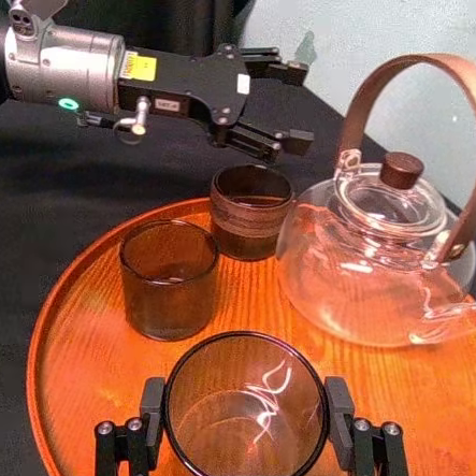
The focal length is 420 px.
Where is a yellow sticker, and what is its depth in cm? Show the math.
Position in the image: (145, 68)
Opposite edges: (123, 64), (156, 69)
Size in pixels = √((156 - 123)² + (69 - 64)²) = 33 px
True size ≈ 2.5 cm
Distance = focal length · true size / size in pixels = 420 · 2.5 / 33 = 31.8 cm
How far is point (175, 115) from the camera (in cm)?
33.7
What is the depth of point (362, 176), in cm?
30.8
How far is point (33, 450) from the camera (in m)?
0.24
